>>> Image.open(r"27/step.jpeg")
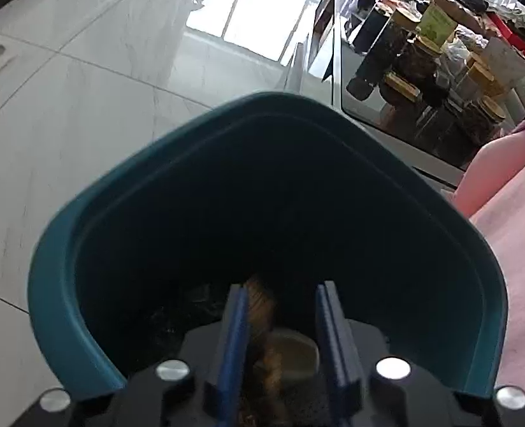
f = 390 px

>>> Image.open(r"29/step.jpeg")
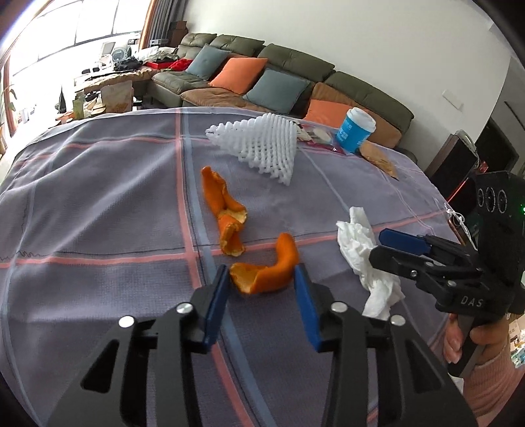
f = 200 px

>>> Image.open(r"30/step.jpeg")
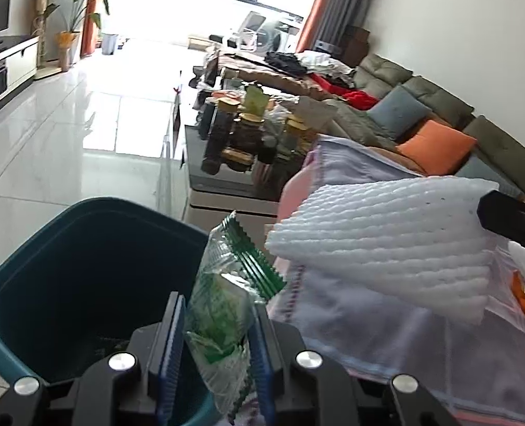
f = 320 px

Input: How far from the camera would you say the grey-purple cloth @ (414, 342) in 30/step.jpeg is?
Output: approx. 7.2 in
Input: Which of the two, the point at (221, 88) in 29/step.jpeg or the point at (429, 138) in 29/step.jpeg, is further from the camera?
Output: the point at (221, 88) in 29/step.jpeg
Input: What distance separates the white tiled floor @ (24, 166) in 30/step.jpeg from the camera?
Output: approx. 48.2 in
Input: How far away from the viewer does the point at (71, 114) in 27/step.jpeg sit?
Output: approx. 39.0 in
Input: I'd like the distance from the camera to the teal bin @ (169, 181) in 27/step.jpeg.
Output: approx. 7.1 in
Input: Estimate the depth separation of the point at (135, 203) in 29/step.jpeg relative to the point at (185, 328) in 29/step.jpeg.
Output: approx. 2.5 in
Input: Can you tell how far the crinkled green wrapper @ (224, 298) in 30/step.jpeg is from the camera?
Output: approx. 4.3 in
